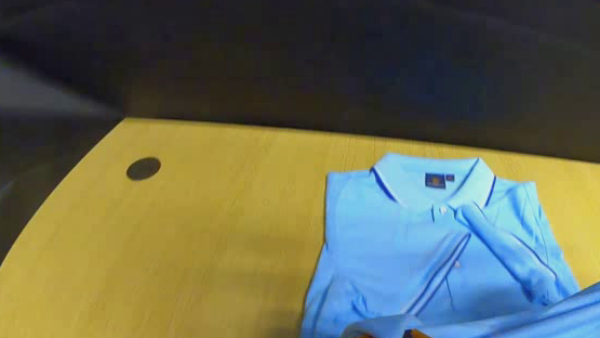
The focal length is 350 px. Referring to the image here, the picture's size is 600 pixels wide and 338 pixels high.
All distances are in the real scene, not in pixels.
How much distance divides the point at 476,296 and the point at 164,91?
1.700 feet

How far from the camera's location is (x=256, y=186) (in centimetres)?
44.3

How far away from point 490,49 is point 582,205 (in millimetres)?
286

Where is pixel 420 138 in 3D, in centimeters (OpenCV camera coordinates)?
(17.6, -5.3, 49.7)

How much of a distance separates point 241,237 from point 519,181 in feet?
1.26

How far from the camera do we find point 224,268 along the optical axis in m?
0.34

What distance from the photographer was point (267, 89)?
47.3 cm

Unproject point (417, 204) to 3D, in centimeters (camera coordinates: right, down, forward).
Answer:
(13.8, 4.7, 39.5)

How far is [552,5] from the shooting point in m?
0.27

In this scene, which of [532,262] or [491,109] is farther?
[491,109]

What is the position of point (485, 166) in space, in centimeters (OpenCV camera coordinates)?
(25.8, -0.6, 44.1)

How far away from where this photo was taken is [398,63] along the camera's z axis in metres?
0.39

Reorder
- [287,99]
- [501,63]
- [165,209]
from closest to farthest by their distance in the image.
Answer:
[501,63] → [165,209] → [287,99]

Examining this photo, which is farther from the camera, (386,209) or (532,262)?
(386,209)

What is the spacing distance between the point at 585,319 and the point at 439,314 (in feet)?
0.55

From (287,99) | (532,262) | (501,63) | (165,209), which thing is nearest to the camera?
(532,262)

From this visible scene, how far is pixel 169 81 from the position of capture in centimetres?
48.7

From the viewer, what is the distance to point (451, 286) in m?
0.30

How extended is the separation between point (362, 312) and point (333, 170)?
0.761 feet

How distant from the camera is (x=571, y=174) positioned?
43.0 centimetres

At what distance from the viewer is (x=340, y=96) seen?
1.509 ft

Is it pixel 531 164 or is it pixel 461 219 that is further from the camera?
pixel 531 164

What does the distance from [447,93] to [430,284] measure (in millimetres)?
272
